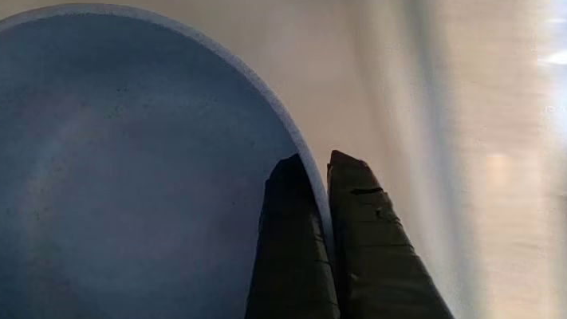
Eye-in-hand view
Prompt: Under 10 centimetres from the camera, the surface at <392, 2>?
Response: no

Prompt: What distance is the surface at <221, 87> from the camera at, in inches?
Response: about 5.9 inches

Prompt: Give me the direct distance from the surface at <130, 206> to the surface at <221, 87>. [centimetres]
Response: about 4.7 centimetres

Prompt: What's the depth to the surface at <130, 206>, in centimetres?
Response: about 15.8 centimetres

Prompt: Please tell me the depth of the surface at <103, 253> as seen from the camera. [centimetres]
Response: about 15.9 centimetres

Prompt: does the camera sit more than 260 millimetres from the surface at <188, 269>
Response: no

